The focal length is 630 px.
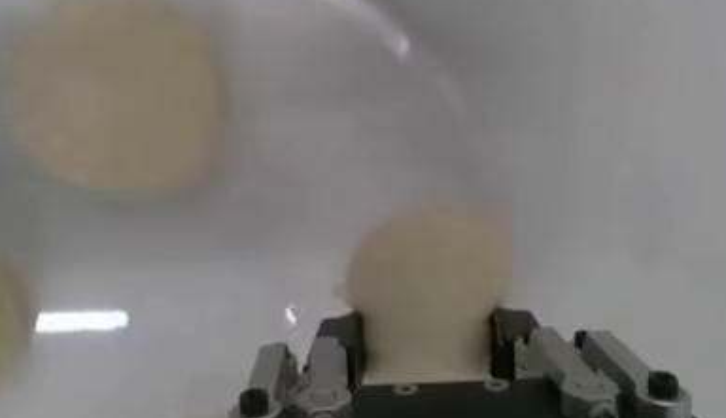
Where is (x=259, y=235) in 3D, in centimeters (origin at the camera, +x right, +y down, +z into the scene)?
(-4.4, 1.1, 27.5)

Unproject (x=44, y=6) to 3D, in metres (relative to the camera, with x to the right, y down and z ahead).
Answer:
(-0.123, -0.079, 0.244)

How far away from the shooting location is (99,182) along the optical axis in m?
0.257

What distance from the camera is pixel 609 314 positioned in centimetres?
33.1

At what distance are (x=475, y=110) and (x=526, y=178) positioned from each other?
44 mm

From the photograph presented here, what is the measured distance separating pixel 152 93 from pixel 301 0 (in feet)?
0.245

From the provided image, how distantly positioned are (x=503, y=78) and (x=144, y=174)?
0.177m

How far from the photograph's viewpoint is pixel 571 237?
0.324m

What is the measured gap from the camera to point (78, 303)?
25.8 cm

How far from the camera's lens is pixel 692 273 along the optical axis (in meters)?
0.345

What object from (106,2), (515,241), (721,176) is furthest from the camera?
(721,176)

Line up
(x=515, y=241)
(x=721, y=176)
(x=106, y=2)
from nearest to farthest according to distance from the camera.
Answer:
(x=106, y=2) < (x=515, y=241) < (x=721, y=176)

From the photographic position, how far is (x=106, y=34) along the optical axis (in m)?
0.252

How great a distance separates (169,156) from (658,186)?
25.7 cm

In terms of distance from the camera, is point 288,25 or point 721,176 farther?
point 721,176

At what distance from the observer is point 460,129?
29.1 centimetres

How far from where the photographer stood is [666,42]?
0.338m

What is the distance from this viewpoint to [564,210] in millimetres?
323

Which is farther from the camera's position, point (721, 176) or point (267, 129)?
point (721, 176)

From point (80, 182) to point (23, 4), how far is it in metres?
0.071

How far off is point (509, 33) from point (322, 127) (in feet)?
0.370

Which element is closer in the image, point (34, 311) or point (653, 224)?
point (34, 311)

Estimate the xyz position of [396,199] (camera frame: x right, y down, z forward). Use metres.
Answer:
(0.016, -0.005, 0.288)
